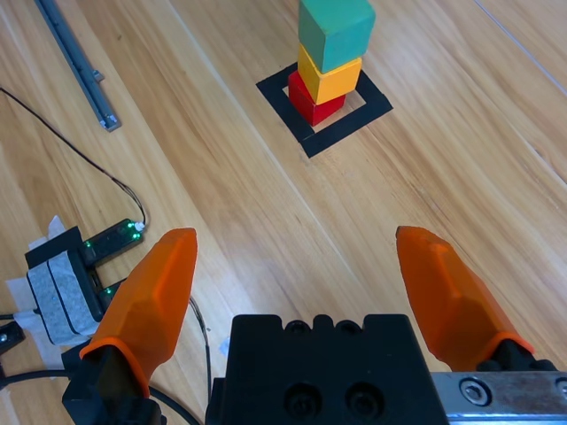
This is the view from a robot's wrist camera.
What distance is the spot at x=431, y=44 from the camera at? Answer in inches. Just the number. 14.5
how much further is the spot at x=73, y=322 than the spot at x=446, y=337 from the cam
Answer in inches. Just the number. 7.5
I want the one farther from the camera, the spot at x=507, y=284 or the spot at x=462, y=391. spot at x=507, y=284
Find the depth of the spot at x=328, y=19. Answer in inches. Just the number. 9.4
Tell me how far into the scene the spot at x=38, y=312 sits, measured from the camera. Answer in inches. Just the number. 12.4
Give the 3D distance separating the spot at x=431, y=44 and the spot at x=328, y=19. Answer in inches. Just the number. 7.4
